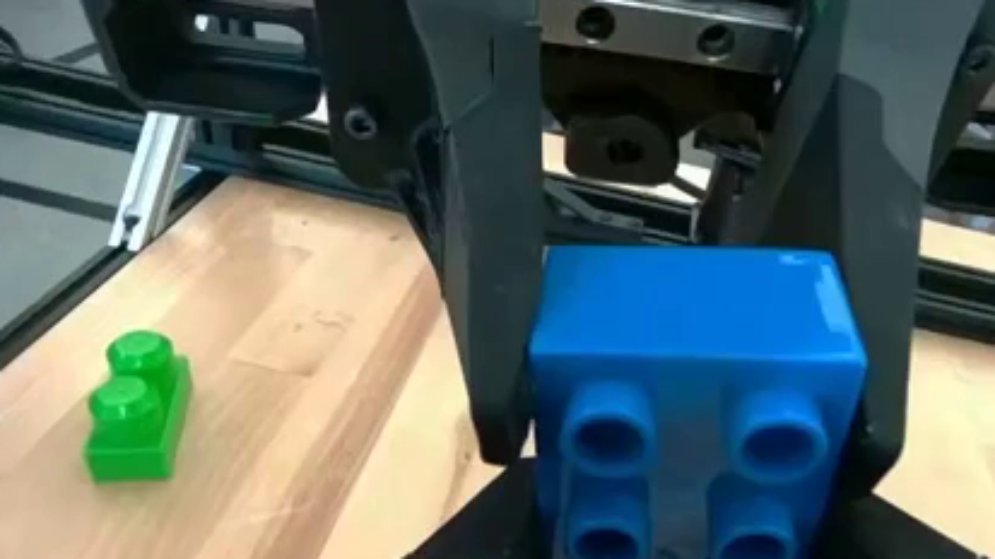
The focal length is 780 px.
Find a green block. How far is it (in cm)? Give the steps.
Location: (138, 403)
Opposite edges: (121, 481), (154, 333)
Apparent size = sqrt((154 - 121)**2 + (481 - 333)**2) = 152 px
Actual size ~ 6.4 cm
Depth = focal length * actual size / apparent size = 780 * 6.4 / 152 = 32.8 cm
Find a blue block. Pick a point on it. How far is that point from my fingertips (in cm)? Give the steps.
Where the fingertips would meet: at (659, 488), depth ~ 10.9 cm
Blue block: at (695, 350), depth ~ 7.7 cm
Forward = object depth - fingertip depth = 7.7 - 10.9 = -3.2 cm
Right of the fingertips ~ 0.1 cm
Down from the fingertips ~ -1.9 cm
Total distance = sqrt(forward**2 + right**2 + down**2) = sqrt((-3.2)**2 + 0.1**2 + (-1.9)**2) = 3.7 cm
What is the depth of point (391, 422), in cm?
37.8
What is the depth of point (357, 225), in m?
0.51
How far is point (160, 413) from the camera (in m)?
0.32
